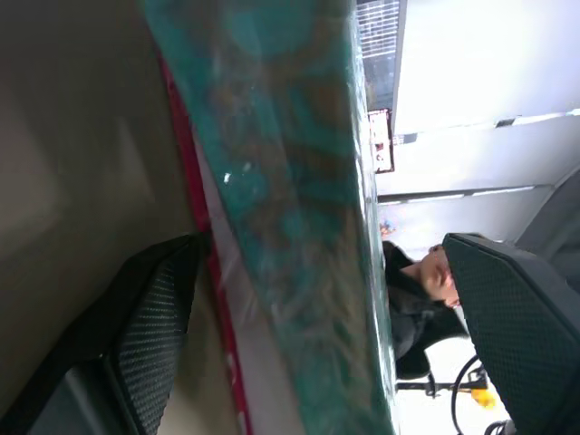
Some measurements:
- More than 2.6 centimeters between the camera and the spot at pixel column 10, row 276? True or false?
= true
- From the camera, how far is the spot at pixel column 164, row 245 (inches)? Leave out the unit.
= 3.2
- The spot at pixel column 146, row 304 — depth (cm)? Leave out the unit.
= 6.8
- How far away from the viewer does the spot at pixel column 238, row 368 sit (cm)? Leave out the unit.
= 11.7
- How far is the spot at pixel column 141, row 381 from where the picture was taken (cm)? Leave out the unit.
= 6.5
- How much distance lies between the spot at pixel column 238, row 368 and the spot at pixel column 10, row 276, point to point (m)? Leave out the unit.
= 0.075
